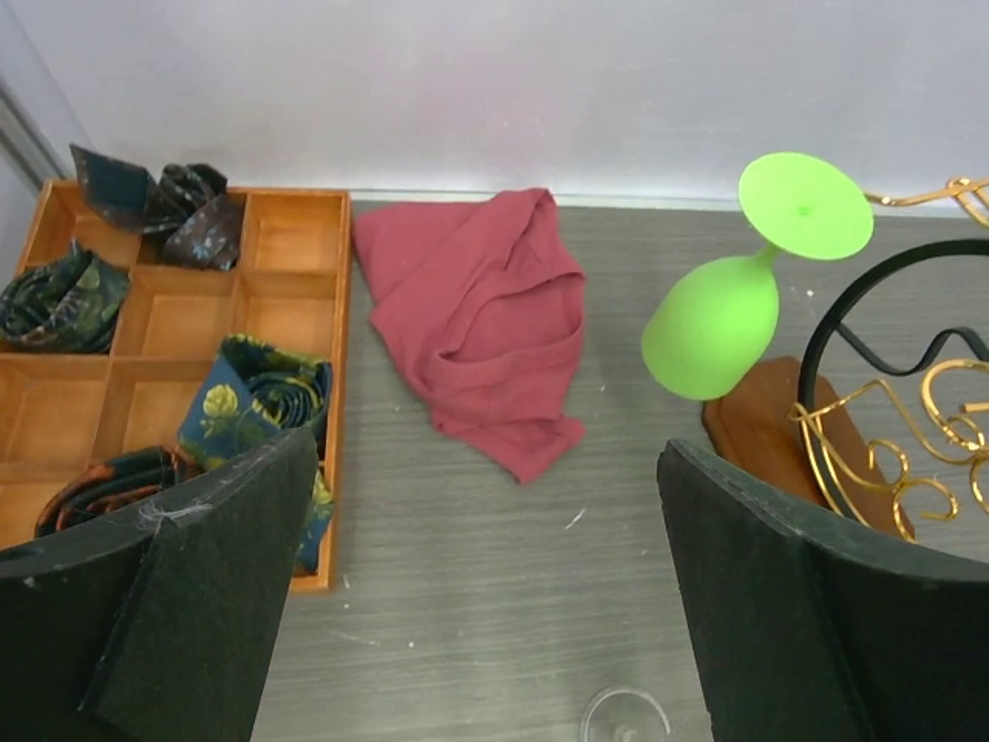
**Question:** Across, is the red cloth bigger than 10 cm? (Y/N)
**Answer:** Y

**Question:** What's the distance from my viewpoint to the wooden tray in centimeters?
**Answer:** ~48.2 cm

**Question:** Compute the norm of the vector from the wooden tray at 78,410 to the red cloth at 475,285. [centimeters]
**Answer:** ~34.1 cm

